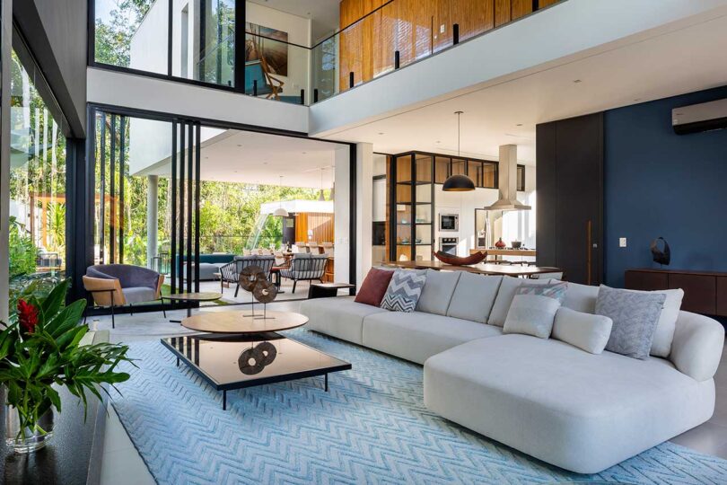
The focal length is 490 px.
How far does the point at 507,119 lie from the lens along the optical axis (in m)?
7.11

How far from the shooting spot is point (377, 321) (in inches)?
176

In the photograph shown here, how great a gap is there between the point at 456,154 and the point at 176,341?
765cm

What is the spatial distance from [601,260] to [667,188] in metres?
1.23

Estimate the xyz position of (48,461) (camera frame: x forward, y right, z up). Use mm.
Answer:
(1450, -939, -652)

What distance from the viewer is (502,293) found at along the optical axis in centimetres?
415

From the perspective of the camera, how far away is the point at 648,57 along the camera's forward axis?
15.1 feet

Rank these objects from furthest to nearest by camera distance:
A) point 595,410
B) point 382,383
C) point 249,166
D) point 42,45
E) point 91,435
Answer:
point 249,166, point 382,383, point 42,45, point 595,410, point 91,435

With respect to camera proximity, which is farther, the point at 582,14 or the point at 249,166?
the point at 249,166

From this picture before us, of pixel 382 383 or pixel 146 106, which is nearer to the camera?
pixel 382 383

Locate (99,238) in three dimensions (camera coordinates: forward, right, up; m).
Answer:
(6.51, -3.54, 0.05)

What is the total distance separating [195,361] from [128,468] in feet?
3.25

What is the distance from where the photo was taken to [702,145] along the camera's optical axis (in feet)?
18.5

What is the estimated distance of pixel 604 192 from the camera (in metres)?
6.62

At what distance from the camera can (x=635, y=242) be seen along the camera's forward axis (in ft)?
20.7

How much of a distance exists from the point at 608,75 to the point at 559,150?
2.06 meters

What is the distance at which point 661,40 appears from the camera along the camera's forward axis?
4.20 meters

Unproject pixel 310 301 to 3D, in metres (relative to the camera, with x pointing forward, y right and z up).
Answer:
(5.52, -0.61, -0.67)

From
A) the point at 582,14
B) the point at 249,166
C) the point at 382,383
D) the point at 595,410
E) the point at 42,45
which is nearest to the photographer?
the point at 595,410

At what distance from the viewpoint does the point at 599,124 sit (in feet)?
21.7

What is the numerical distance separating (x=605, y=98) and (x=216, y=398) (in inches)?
218

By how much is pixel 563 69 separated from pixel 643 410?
3.71m

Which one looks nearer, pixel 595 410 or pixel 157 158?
pixel 595 410
